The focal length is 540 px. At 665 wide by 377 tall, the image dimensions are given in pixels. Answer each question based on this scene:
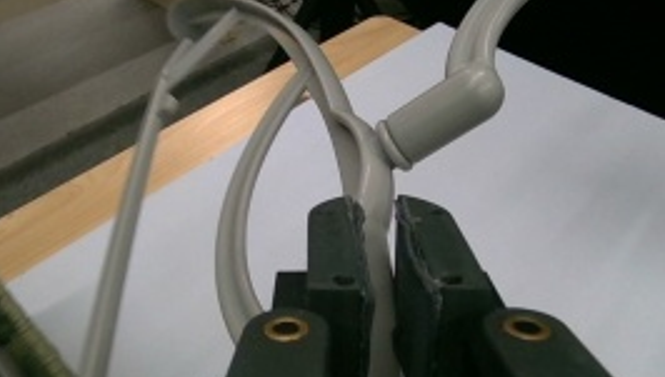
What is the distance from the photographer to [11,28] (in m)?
1.874

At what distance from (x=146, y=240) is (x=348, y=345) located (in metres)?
0.424

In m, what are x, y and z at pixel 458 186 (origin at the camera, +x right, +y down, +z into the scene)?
(0.122, -0.002, 0.530)

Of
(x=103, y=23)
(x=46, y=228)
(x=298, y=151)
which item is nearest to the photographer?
(x=46, y=228)

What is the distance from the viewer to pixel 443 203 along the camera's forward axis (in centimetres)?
51.3

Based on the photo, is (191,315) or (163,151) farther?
(163,151)

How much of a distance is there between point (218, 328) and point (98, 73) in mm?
1519

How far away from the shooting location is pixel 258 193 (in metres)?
0.511

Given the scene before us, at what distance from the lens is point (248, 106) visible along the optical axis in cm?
63.1

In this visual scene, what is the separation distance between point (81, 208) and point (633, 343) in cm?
48.8

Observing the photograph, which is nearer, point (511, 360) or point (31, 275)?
point (511, 360)

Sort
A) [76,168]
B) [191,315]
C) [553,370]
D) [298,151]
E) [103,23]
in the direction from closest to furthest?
[553,370] < [191,315] < [298,151] < [76,168] < [103,23]

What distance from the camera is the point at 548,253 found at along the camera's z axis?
18.68 inches

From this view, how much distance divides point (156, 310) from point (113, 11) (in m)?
1.852

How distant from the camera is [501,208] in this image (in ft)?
1.679

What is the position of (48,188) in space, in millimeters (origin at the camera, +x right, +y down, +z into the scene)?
(-717, 1, 1352)

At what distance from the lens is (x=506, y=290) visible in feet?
1.456

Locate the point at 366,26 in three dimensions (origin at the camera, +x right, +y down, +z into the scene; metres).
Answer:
(0.048, -0.230, 0.784)

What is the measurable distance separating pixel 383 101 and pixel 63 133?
1187mm

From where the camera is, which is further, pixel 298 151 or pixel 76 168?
pixel 76 168

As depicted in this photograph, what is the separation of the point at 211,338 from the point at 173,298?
5.0 cm

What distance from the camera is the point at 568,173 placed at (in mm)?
548

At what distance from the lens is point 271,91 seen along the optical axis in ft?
2.152
